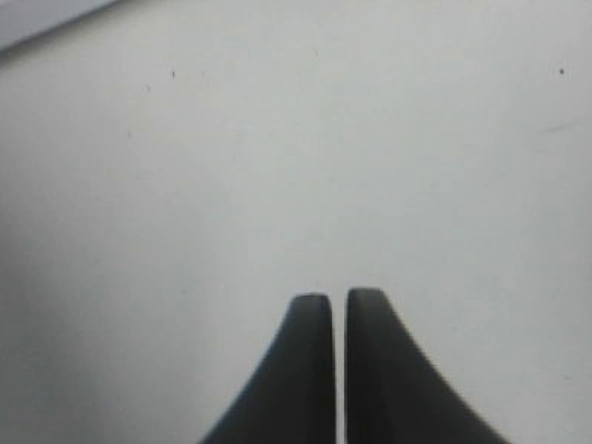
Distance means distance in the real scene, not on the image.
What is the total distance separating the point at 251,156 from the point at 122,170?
6.3cm

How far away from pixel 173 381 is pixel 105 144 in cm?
10.3

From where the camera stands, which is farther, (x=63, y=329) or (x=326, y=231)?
(x=63, y=329)

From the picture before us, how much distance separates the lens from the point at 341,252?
0.807 feet

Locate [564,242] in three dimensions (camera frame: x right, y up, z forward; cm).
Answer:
(7.5, -0.6, 21.0)

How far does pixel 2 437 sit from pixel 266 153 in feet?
0.511

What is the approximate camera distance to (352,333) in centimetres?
10.4

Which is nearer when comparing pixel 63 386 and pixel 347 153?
pixel 347 153

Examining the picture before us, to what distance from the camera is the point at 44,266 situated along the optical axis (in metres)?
0.318

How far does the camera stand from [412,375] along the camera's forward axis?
0.094 metres

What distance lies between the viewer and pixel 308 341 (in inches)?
3.96

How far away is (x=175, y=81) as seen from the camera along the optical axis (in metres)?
0.298

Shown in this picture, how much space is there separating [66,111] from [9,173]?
40mm

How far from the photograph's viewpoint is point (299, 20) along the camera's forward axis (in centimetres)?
27.2

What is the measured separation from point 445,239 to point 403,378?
141 millimetres

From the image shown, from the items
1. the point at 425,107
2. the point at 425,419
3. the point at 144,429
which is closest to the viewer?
the point at 425,419

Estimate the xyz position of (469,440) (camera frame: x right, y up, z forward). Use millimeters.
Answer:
(18, -23, 81)

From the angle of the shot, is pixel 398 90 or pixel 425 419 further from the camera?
pixel 398 90

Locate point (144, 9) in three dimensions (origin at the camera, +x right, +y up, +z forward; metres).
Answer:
(-0.064, 0.090, 0.315)

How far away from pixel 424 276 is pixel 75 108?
178 millimetres

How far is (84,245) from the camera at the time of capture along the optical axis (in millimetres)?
309

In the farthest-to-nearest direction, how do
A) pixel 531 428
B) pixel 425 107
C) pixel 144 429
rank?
pixel 144 429
pixel 425 107
pixel 531 428

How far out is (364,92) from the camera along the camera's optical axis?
253mm
